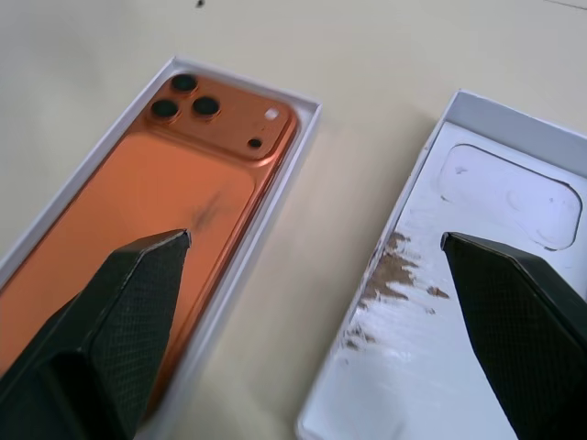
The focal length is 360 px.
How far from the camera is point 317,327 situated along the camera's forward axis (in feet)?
0.522

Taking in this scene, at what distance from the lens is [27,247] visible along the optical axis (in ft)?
0.542

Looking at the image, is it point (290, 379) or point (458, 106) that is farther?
point (458, 106)

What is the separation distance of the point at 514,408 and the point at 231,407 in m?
0.108

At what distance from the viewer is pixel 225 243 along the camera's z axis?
6.11 inches

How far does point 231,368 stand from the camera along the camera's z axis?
0.152 meters

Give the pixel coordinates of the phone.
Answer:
(174, 193)

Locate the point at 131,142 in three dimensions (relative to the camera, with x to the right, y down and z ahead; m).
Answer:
(-0.080, -0.039, 0.183)

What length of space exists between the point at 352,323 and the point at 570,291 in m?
0.099

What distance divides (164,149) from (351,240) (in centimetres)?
10.4

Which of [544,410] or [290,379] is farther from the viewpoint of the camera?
[290,379]

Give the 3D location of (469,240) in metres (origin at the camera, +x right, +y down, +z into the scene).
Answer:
(0.044, 0.005, 0.088)

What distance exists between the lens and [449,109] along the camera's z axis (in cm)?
20.7

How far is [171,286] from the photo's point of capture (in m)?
0.088

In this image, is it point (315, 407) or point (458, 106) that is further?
point (458, 106)

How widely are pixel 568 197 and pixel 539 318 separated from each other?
0.168m

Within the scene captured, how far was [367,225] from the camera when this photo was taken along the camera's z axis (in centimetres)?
18.2

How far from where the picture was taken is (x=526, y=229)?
18.2cm
